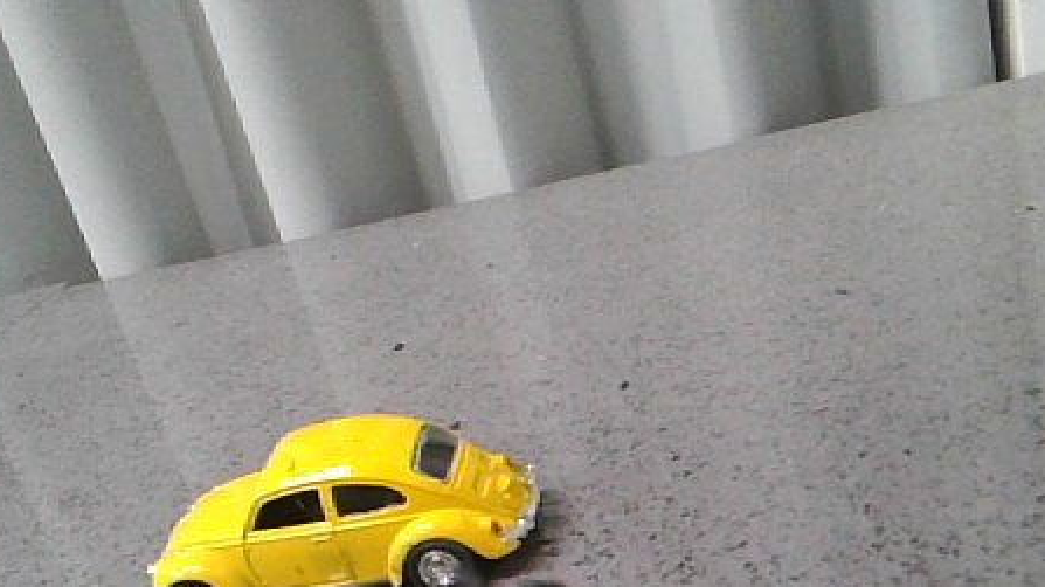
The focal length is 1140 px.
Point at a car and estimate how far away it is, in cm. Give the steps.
Location: (379, 496)
Endpoints: (169, 544), (534, 475)
Size in the image = √((534 - 169)² + (544 - 475)²) = 371 px
Actual size ≈ 10.1 cm
Distance = focal length × actual size / size in the image = 1140 × 10.1 / 371 = 31.0 cm
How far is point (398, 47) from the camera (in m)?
0.660
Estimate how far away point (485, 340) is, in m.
0.457
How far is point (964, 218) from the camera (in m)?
0.443
